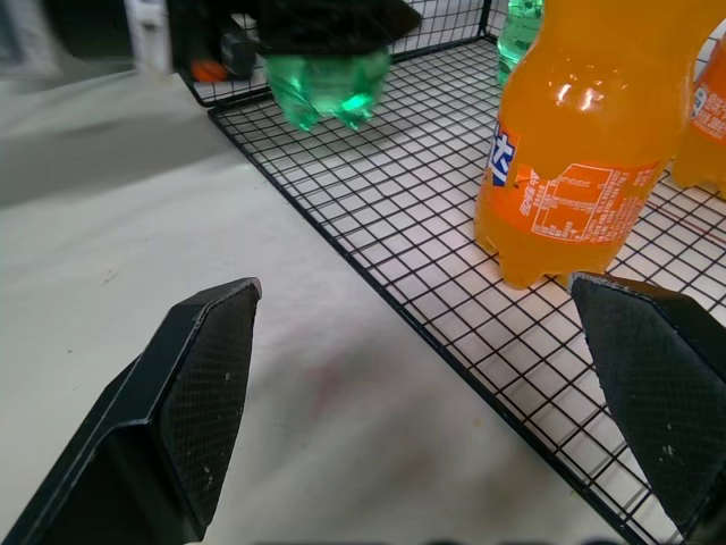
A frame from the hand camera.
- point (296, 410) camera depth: 16 centimetres
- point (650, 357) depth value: 8 centimetres
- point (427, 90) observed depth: 33 centimetres
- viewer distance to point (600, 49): 13 centimetres
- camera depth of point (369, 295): 19 centimetres
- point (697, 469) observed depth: 7 centimetres
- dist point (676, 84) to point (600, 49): 3 centimetres
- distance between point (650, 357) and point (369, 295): 13 centimetres
